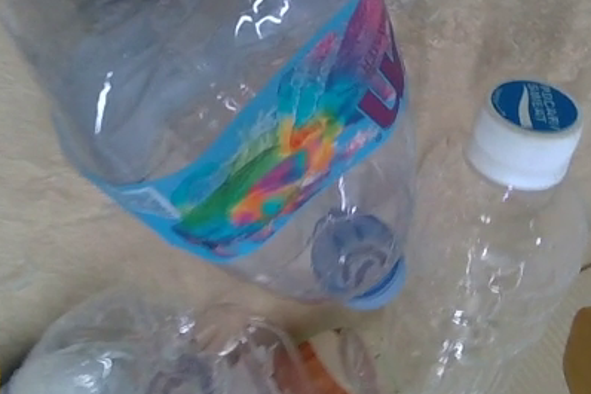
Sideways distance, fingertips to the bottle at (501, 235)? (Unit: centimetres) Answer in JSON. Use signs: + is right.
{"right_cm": 7.6}
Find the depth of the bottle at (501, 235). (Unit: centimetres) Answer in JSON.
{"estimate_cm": 19.1}
